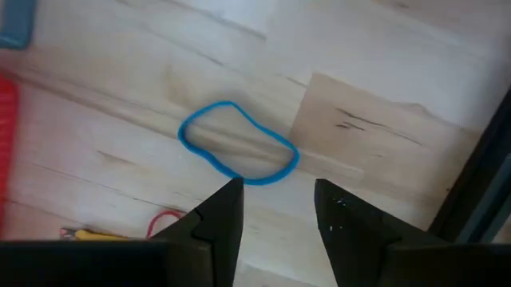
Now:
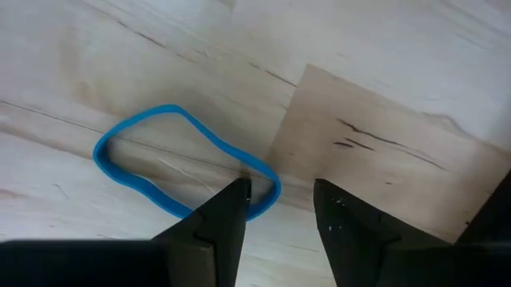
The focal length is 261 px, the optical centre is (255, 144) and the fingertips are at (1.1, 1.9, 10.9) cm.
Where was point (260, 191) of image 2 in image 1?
[283, 160]
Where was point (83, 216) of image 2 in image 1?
[167, 178]
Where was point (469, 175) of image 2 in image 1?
[443, 149]
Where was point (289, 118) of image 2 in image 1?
[303, 108]
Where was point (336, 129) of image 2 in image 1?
[336, 115]
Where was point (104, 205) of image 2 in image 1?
[181, 170]
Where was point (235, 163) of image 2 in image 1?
[267, 140]
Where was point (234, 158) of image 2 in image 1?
[267, 136]
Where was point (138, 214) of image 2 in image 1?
[203, 176]
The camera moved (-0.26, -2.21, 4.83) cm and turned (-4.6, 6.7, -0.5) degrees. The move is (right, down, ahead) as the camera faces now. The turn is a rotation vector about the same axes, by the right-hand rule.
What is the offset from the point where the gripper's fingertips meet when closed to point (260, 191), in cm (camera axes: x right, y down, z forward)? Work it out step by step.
Same point in image 1: (283, 160)
Lens distortion: small
Corrected for the turn = (283, 160) rotated by (4.6, -6.7, 0.5) degrees = (252, 139)
Disparity in y = 139 − 191 = -52 px
Pixels from centre = 139 − 144 = -5 px
Depth = (focal length × move down − pixels from centre × move ahead) ÷ disparity = (261 × (-2.21) − (-5) × 4.83) ÷ (-52) = (-576.81 − (-24.15)) ÷ (-52) = -552.66 ÷ (-52) = 10.6 cm
Right of the camera = (x − centre x) × depth ÷ focal length = (260 − 255) × 10.6 ÷ 261 = 0.2 cm
Down from the camera = (y − centre y) × depth ÷ focal length = (191 − 144) × 10.6 ÷ 261 = 1.9 cm
Offset = (right, down, depth) − fingertips = (0.2, 1.9, 10.6) − (1.1, 1.9, 10.9) = (-0.9, 0.0, -0.3) cm
Between the fingers? yes
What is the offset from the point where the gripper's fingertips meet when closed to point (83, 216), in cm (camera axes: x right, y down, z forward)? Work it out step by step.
Same point in image 1: (167, 178)
Lens distortion: small
Corrected for the turn = (167, 178) rotated by (4.6, -6.7, 0.5) degrees = (132, 157)
Disparity in y = 157 − 216 = -59 px
Pixels from centre = 157 − 144 = 13 px
Depth = (focal length × move down − pixels from centre × move ahead) ÷ disparity = (261 × (-2.21) − 13 × 4.83) ÷ (-59) = (-576.81 − 62.79) ÷ (-59) = -639.6 ÷ (-59) = 10.8 cm
Right of the camera = (x − centre x) × depth ÷ focal length = (83 − 255) × 10.8 ÷ 261 = -7.1 cm
Down from the camera = (y − centre y) × depth ÷ focal length = (216 − 144) × 10.8 ÷ 261 = 3.0 cm
Offset = (right, down, depth) − fingertips = (-7.1, 3.0, 10.8) − (1.1, 1.9, 10.9) = (-8.2, 1.1, -0.1) cm
Between the fingers? no
